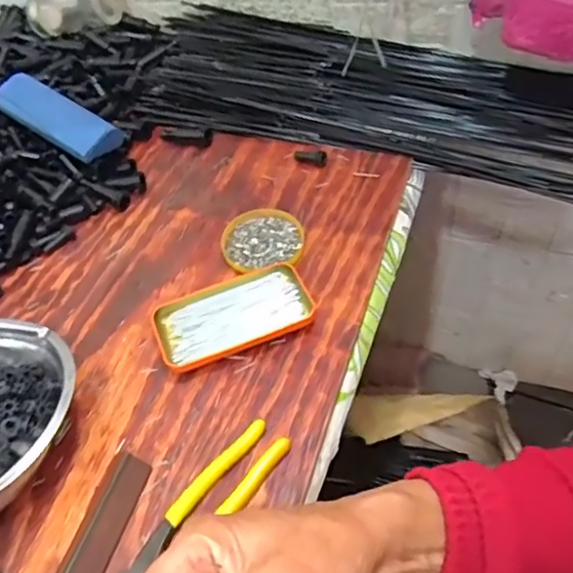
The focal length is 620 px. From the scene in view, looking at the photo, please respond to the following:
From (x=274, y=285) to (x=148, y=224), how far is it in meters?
0.182

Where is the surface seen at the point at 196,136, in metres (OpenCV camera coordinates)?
(-0.115, -0.190, 0.774)

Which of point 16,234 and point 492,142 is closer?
point 16,234

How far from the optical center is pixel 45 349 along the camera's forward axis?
1.791 feet

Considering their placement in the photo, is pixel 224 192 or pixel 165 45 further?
pixel 165 45

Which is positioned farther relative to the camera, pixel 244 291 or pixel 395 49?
pixel 395 49

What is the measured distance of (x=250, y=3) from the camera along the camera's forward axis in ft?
2.923

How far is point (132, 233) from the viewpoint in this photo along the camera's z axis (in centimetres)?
67.8

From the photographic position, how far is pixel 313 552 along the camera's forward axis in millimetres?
258

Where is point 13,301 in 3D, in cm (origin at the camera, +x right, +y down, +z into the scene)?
(-29.1, 1.5, 63.4)

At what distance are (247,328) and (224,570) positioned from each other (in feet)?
1.105

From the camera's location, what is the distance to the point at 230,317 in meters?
0.586

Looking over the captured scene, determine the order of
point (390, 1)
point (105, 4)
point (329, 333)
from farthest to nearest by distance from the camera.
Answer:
1. point (105, 4)
2. point (390, 1)
3. point (329, 333)

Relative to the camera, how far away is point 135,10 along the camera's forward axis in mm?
941

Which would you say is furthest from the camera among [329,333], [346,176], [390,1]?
[390,1]

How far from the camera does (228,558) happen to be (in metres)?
0.262

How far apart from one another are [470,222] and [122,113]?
24.30 inches

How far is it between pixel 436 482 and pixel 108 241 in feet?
1.539

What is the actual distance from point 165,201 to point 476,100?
15.39 inches

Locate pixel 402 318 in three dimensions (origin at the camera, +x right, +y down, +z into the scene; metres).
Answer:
(0.247, 0.069, 1.348)

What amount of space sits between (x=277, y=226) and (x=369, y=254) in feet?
0.332

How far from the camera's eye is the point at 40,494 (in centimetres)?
48.8

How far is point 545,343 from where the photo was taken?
4.228ft
